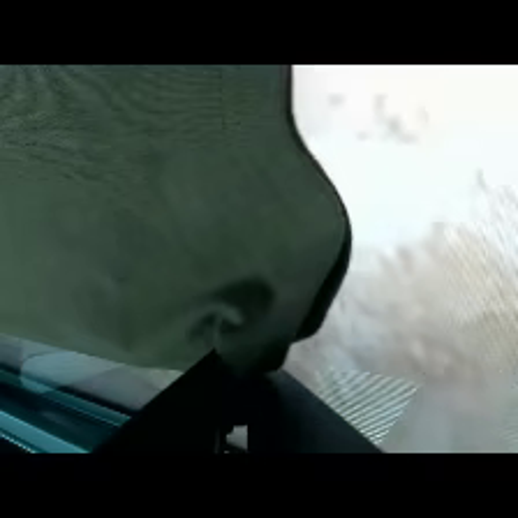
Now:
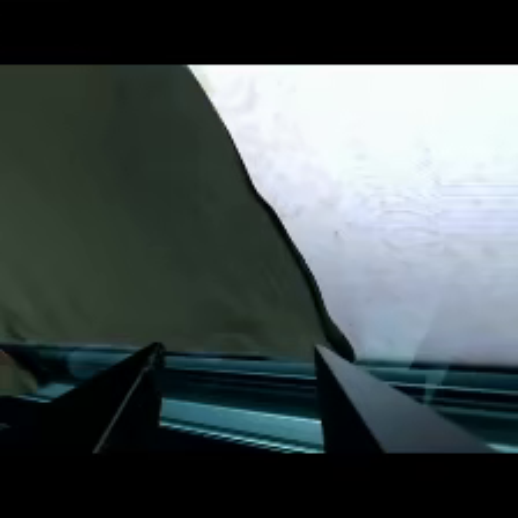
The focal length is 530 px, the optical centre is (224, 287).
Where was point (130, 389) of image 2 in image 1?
on the gripper
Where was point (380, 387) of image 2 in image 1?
on the gripper
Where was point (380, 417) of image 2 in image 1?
on the gripper
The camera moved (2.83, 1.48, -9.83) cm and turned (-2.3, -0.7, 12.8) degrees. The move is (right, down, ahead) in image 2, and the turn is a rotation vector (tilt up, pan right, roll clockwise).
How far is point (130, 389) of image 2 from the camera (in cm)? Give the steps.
Match in image 1: it moves with the camera, so can't triangulate
Estimated depth ≈ 13.1 cm
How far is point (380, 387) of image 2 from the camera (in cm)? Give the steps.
Match in image 1: it moves with the camera, so can't triangulate
Estimated depth ≈ 13.1 cm
